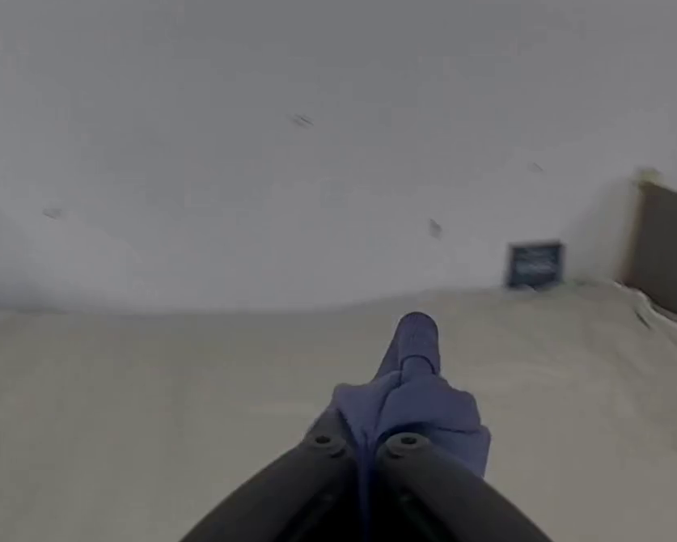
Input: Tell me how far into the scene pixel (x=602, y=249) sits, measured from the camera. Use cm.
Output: 120.7 centimeters
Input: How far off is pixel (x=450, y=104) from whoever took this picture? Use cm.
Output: 98.6 centimeters
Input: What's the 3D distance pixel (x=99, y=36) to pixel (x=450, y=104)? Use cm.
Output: 81.7 centimeters
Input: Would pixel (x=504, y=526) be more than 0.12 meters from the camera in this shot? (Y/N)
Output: N
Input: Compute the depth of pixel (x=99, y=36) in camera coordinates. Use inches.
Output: 32.7 inches
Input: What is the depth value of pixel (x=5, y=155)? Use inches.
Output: 35.6 inches
